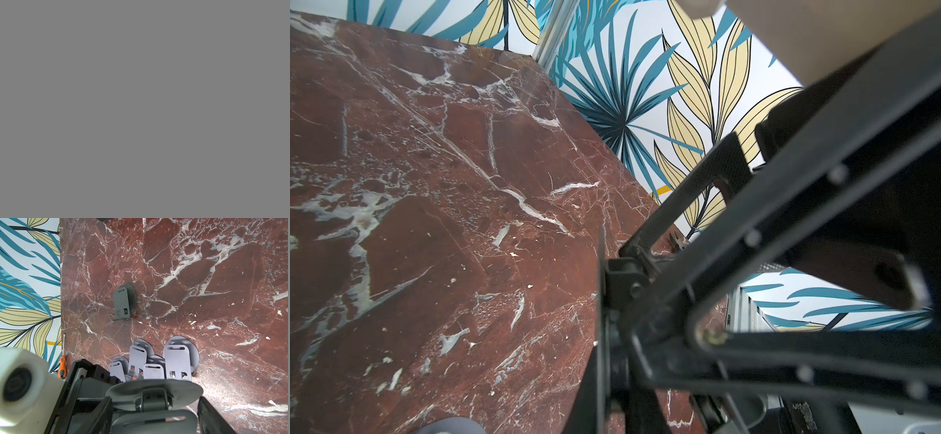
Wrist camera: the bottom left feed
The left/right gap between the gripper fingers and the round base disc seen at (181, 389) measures 0.8 inches right.
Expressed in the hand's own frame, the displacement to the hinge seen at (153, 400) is 0.0 inches left, 0.3 inches up and 0.1 inches back.
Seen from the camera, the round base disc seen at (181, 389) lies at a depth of 3.8 inches.
